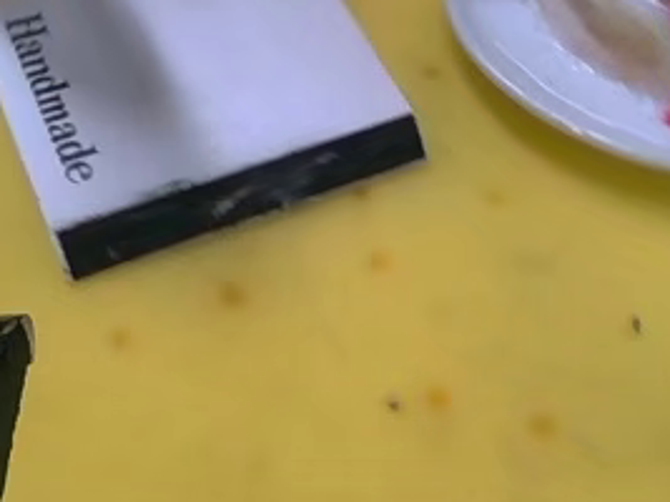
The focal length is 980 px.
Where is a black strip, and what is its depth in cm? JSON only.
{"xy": [277, 184], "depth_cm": 20.8}
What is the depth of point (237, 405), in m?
0.178
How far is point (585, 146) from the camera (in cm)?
22.4
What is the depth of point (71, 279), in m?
0.195
